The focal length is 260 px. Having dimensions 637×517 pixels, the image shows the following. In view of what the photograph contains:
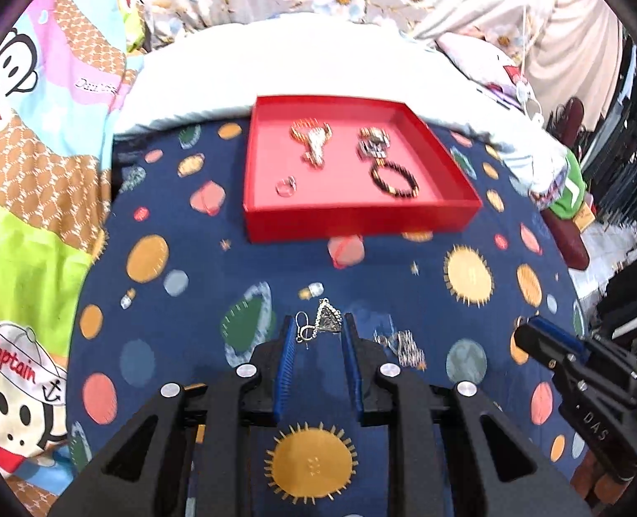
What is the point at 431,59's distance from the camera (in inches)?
27.62

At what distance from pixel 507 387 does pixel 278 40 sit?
3.187ft

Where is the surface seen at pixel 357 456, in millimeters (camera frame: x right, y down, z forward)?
(30, 152, 151)

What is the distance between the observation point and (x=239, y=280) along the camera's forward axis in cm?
21.9

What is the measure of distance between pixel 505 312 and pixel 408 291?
0.13m

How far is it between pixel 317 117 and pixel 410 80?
325 mm

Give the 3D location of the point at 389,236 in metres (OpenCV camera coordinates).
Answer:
(0.074, -0.023, 0.257)

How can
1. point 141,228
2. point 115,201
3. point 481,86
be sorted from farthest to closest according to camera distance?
point 481,86 → point 115,201 → point 141,228

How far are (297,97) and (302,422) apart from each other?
401 mm

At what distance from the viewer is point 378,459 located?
0.493 ft

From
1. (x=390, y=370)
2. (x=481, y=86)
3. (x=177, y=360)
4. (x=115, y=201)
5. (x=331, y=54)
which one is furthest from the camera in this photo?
(x=481, y=86)

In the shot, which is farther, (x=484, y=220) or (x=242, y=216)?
(x=484, y=220)

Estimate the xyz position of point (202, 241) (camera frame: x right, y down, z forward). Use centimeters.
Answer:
(-11.6, -1.7, 23.6)

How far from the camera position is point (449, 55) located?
28.43 inches

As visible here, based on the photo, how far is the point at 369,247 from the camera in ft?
0.81

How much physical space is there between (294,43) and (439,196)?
66.3 centimetres

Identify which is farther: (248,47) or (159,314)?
(248,47)

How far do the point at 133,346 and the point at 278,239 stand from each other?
0.565ft

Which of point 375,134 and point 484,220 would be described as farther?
point 375,134

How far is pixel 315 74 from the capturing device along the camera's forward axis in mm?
410

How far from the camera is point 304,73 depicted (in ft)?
1.33

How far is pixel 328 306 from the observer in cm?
20.9

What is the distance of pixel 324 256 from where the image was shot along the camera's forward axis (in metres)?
0.24
